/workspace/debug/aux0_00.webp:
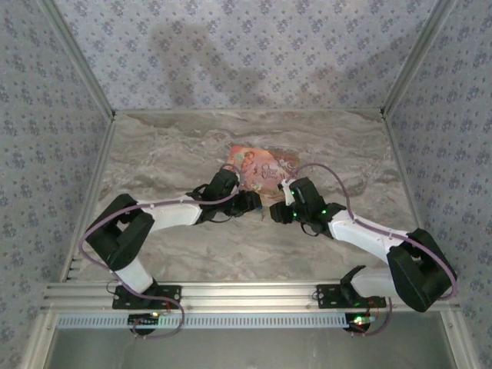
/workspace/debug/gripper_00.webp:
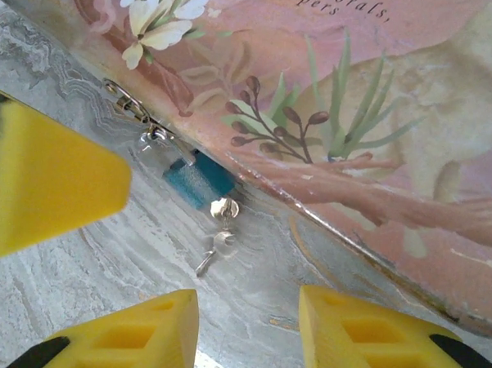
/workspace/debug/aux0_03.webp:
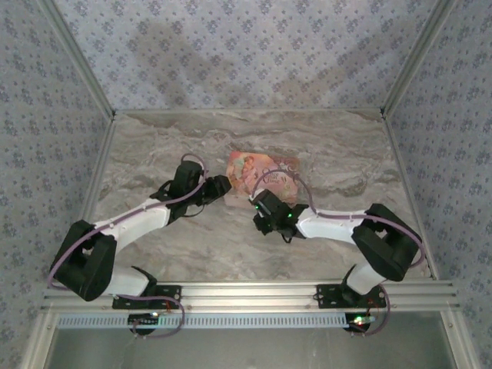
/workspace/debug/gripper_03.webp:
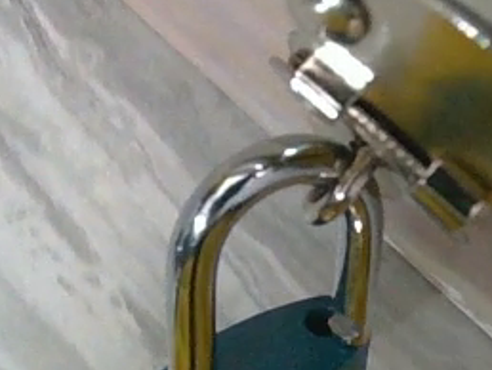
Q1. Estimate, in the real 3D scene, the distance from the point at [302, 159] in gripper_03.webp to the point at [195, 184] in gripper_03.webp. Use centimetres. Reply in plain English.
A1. I get 5.3 cm.

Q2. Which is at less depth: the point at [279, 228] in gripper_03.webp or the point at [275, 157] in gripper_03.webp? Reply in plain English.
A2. It looks like the point at [275, 157] in gripper_03.webp is nearer.

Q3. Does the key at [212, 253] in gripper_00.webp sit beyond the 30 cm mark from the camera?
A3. No

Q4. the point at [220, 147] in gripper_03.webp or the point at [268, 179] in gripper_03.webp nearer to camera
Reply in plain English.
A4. I'd say the point at [268, 179] in gripper_03.webp.

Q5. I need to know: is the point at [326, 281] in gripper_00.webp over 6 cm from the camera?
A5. Yes

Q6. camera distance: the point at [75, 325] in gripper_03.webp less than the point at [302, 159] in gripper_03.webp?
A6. No

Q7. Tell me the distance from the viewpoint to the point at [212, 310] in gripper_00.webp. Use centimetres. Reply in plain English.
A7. Roughly 16.1 cm from the viewpoint.

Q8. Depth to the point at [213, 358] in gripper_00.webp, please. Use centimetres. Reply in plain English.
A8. Maybe 15.5 cm.

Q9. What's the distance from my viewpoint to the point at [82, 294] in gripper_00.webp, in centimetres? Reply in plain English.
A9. I'd estimate 18.7 cm.

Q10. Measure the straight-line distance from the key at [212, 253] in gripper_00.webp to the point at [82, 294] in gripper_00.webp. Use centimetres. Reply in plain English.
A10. Close to 8.6 cm.

